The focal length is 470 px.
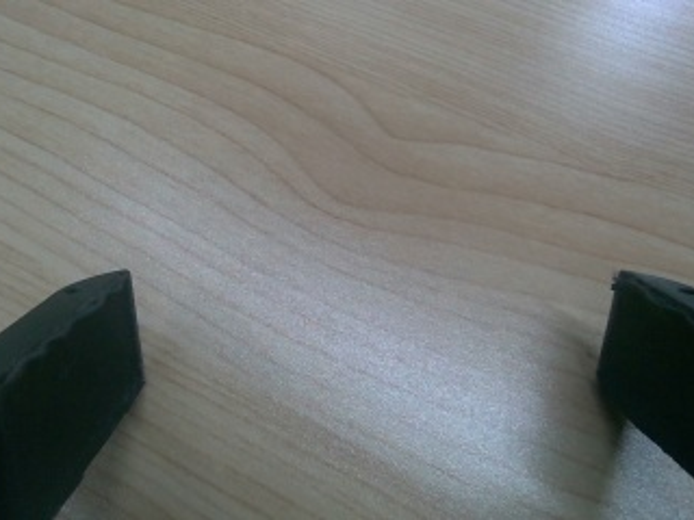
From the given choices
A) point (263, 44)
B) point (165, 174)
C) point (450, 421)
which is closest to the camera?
point (450, 421)

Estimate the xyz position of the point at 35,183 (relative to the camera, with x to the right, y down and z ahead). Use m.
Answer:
(-0.078, -0.019, 0.114)

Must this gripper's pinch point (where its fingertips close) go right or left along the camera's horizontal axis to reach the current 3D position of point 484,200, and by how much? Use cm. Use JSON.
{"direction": "right", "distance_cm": 3.0}

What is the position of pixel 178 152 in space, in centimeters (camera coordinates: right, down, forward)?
(-4.4, -2.8, 12.0)

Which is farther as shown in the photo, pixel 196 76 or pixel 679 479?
pixel 196 76

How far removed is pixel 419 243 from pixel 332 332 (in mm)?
30

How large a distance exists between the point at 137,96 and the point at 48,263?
5.3cm

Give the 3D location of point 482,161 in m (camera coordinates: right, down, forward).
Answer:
(0.035, -0.025, 0.122)

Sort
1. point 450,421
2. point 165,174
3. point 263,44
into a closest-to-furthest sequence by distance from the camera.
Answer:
point 450,421, point 165,174, point 263,44

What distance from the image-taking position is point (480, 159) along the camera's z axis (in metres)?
0.122

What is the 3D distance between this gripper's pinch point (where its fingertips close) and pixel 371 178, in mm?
28

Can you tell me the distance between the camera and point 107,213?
0.366 feet

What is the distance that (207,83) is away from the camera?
0.131 meters

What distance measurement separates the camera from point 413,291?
106 mm

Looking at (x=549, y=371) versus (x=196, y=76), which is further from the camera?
(x=196, y=76)

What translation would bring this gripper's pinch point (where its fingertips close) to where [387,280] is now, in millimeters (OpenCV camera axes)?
(5, -2, -6)

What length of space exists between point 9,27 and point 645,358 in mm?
185

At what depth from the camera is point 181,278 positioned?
0.105 meters

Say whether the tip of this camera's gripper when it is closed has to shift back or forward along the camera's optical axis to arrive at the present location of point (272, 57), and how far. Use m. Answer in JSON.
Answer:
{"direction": "forward", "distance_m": 0.024}

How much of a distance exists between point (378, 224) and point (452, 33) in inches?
2.82

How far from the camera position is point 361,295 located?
105 millimetres

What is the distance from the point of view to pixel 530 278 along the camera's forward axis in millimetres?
108

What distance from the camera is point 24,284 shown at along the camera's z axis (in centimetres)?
10.2

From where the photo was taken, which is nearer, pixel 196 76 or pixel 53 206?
pixel 53 206

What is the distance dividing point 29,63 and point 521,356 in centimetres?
15.4

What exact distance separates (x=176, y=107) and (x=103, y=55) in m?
0.032

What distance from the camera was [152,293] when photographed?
103 mm
